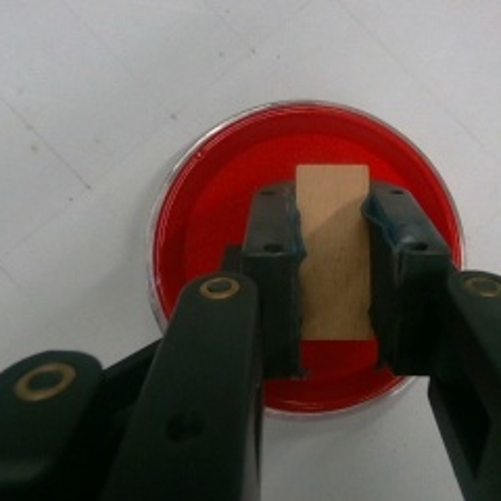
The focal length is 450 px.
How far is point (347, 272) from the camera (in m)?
0.10
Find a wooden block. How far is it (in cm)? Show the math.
Pixel: (330, 184)
Opposite edges: (332, 165), (334, 338)
Size in the image = √((334 - 332)² + (338 - 165)²) = 173 px
Physical size ≈ 3.7 cm
Distance from the camera = focal length · physical size / size in the image = 450 · 3.7 / 173 = 9.6 cm
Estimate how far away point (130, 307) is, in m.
0.12
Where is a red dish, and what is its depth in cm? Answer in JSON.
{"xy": [287, 134], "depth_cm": 11.5}
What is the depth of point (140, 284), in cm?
11.9
